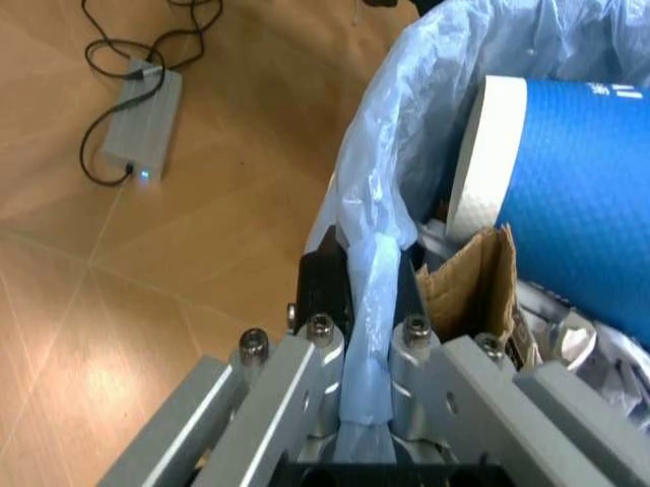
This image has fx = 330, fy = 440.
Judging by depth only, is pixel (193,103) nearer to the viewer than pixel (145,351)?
Nope.
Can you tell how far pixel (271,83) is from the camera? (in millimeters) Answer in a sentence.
The distance from the camera to pixel (271,83) comes out to 1109 millimeters.
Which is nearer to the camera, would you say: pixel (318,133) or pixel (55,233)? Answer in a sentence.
Of pixel (318,133) and pixel (55,233), nearest the camera position is pixel (55,233).
